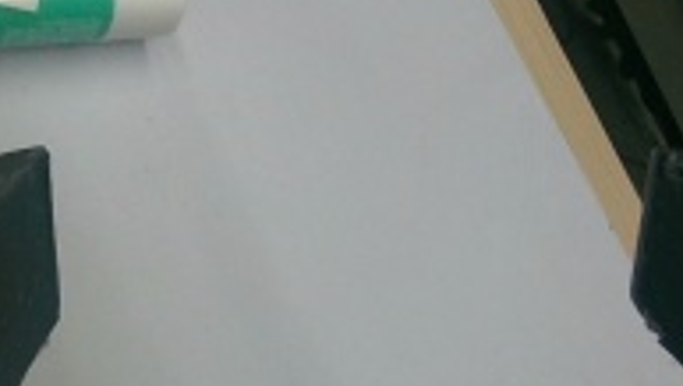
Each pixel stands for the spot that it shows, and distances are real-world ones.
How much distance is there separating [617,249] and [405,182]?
0.500ft

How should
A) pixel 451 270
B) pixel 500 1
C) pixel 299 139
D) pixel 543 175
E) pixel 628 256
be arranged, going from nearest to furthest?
pixel 299 139
pixel 451 270
pixel 543 175
pixel 628 256
pixel 500 1

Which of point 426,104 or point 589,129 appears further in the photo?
point 589,129

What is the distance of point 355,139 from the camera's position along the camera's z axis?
28.9 centimetres

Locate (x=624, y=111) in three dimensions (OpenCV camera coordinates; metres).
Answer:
(0.693, -0.204, 1.952)

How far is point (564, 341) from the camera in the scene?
0.342 m

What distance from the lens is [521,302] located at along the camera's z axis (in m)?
0.329

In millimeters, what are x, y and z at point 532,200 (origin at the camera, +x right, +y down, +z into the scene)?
(86, 3, 361)

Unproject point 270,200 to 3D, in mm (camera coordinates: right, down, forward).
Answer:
(-24, 2, 251)

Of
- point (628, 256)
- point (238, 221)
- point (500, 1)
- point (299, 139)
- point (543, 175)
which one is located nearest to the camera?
point (238, 221)

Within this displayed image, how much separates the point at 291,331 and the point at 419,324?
6.0 centimetres

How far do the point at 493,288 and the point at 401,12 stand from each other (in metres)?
0.123

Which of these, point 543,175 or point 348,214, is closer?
point 348,214

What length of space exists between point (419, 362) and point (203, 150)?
0.107 meters

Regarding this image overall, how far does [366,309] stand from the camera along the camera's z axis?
266mm

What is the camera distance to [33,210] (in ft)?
0.297

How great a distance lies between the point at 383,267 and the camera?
0.278m

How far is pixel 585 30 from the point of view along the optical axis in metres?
1.963

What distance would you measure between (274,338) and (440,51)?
0.551 ft

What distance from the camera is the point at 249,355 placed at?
0.743 feet

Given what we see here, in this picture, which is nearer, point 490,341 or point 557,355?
point 490,341

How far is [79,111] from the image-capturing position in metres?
0.210

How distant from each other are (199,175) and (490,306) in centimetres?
13.9
